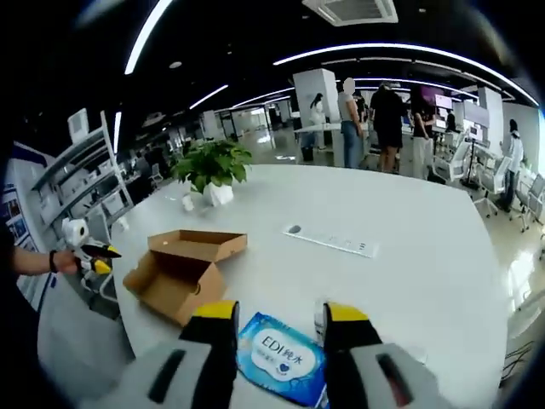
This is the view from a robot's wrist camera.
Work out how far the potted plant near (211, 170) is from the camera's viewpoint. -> approx. 27.5 inches
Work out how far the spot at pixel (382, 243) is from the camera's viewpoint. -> approx. 16.9 inches
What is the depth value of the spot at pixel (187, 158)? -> approx. 25.8 inches
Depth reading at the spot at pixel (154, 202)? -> approx. 46.7 inches
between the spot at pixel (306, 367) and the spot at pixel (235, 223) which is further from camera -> the spot at pixel (235, 223)
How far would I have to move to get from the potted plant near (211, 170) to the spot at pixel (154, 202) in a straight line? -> approx. 34.4 inches
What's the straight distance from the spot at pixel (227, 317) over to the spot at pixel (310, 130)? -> approx. 142.2 inches
